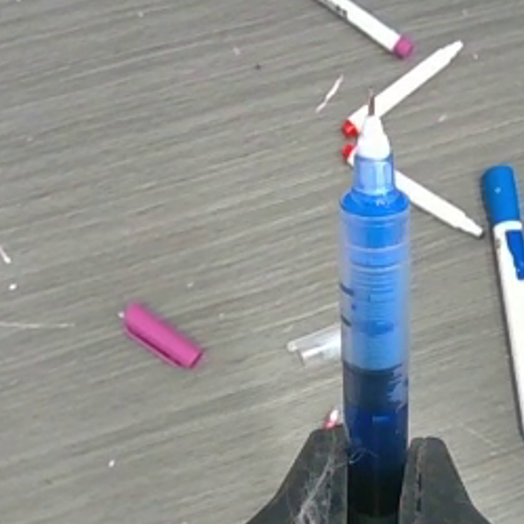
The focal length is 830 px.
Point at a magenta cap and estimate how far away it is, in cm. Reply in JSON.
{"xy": [146, 327], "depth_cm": 39.6}
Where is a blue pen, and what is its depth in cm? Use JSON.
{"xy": [373, 209], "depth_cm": 10.1}
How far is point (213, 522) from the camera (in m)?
0.39
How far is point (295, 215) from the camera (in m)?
0.42
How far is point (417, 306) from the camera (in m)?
0.42
